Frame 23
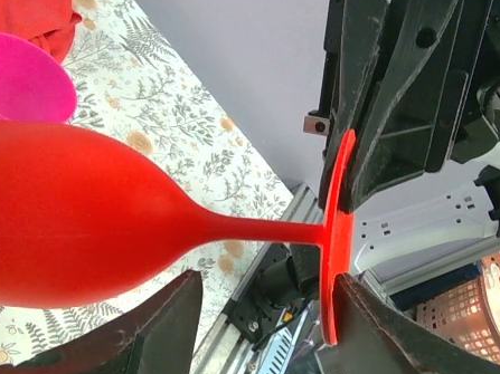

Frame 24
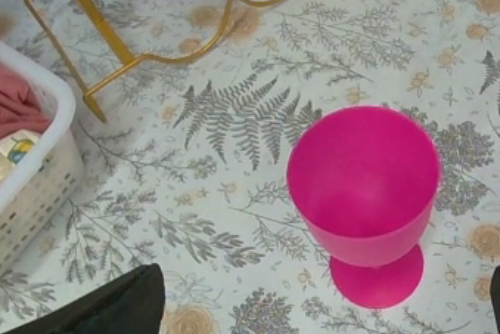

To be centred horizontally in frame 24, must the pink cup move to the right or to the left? left
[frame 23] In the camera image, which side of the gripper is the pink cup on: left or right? left
